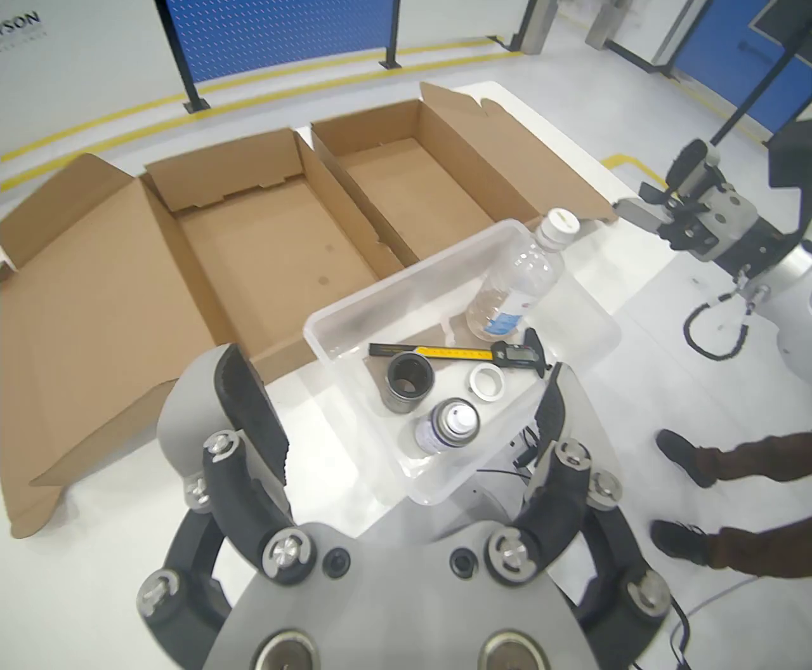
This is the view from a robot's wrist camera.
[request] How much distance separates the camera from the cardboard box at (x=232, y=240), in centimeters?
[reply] Roughly 41.8 centimeters.
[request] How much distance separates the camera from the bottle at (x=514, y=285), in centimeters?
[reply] Roughly 30.5 centimeters.
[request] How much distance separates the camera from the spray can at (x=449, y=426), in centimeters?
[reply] Roughly 25.6 centimeters.
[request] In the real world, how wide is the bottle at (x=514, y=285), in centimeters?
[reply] Roughly 5.7 centimeters.
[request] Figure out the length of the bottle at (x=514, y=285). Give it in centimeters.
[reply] Roughly 17.4 centimeters.
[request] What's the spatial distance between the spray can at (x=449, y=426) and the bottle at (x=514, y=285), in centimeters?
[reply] Roughly 15.7 centimeters.
